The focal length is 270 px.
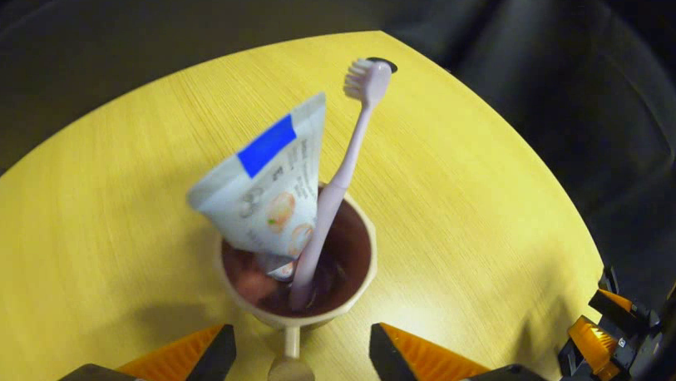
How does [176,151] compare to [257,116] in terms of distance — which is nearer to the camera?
[176,151]

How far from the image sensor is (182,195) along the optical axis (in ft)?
0.71

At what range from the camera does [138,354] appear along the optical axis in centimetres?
13.3

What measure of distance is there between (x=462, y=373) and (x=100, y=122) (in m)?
0.44

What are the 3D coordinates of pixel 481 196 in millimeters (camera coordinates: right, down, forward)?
(177, 5, 295)

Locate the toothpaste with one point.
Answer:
(272, 186)

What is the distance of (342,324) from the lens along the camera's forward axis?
0.621 ft

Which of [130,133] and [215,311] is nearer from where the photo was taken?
[215,311]

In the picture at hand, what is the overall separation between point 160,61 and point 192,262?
0.30 meters

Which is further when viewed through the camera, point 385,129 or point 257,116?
point 385,129

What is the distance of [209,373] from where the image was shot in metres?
0.08

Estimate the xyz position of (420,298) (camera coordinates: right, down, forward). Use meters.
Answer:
(0.077, 0.107, 0.214)

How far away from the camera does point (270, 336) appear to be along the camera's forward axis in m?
0.17

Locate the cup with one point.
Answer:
(250, 309)

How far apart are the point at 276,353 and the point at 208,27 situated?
0.42 metres

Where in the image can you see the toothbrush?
(347, 158)

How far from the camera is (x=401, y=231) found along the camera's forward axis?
0.805 feet

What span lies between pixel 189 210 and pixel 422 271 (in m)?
0.22

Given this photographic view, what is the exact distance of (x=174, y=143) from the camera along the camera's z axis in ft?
0.80

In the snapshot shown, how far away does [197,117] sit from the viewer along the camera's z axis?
269mm
